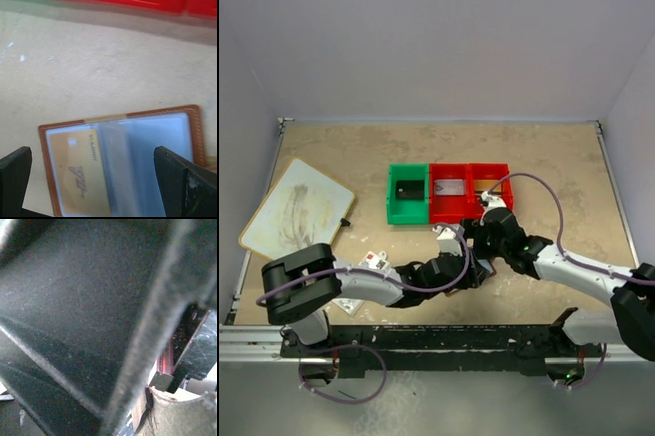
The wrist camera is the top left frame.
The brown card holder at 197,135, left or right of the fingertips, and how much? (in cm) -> right 8.2cm
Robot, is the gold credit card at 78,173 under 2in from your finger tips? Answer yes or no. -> no
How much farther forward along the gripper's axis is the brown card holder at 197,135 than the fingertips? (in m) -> ~0.024m
